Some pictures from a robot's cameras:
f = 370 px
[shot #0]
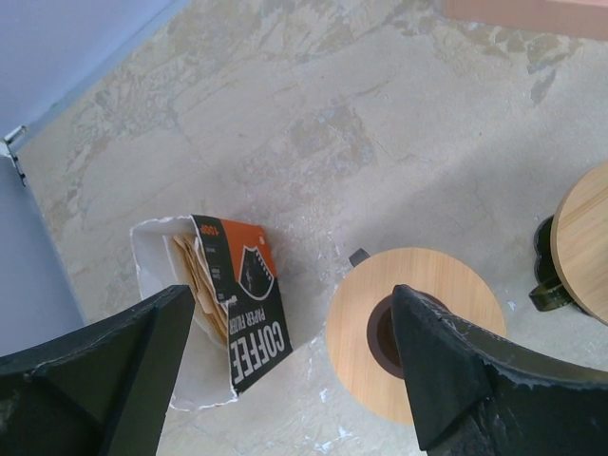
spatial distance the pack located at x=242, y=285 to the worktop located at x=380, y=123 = 20.6 centimeters
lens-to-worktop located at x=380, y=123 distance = 36.6 centimeters
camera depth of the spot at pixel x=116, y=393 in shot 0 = 8.9 centimeters
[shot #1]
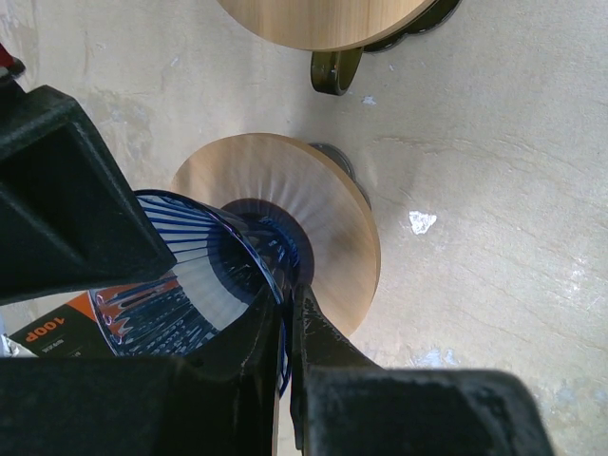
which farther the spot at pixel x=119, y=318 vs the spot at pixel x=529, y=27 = The spot at pixel x=529, y=27
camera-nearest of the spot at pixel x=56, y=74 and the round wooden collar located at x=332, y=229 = The round wooden collar located at x=332, y=229
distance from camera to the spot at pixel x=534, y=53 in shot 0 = 33.4 centimeters
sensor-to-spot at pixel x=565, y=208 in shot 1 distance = 21.2 centimeters
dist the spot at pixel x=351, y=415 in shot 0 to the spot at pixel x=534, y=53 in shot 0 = 37.7 centimeters
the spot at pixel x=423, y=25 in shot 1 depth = 20.2 centimeters
